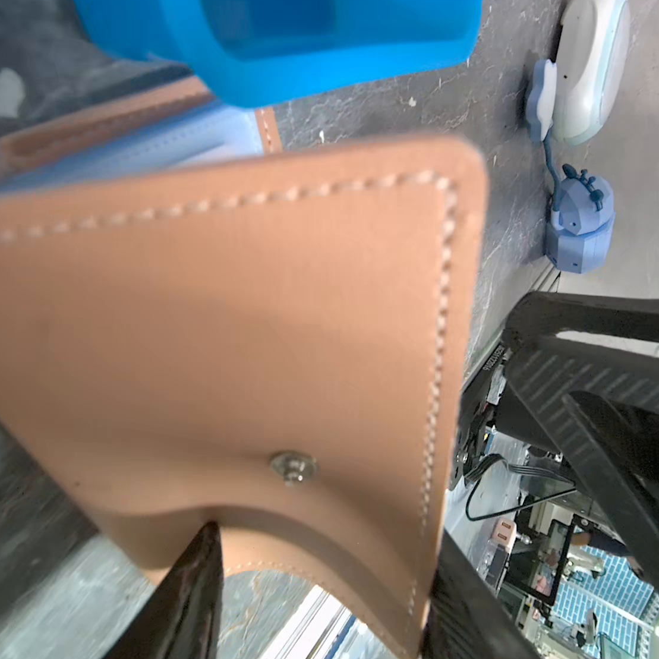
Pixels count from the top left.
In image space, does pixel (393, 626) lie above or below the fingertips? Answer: below
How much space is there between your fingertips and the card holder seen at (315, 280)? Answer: 7.2cm
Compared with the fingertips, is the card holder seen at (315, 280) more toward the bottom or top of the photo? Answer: top
